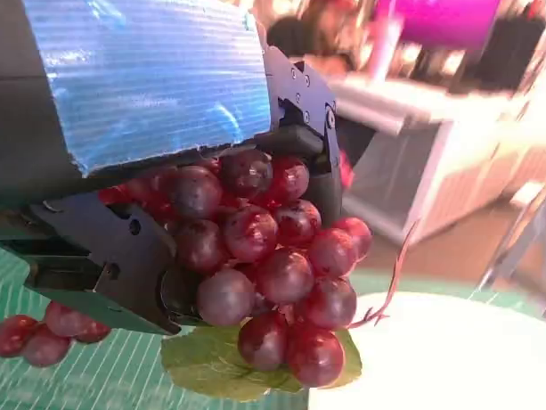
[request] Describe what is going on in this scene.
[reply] A dark gripper with blue tape on it is holding a bunch of red grapes. Below it are a green leaf, a few more grapes and a white round surface on a green striped covering. The background is a blurry, brightly lit indoor space.
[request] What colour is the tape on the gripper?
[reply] Light blue.
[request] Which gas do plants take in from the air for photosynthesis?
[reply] Plants take in carbon dioxide for photosynthesis.
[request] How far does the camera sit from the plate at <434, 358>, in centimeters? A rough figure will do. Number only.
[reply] 29
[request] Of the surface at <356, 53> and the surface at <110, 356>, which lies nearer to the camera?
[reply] surface at <110, 356>
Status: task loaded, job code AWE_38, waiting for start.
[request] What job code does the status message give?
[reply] The job code is AWE_38.
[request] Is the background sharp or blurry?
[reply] It is blurry.
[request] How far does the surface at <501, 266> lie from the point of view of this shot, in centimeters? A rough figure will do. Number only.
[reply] 106
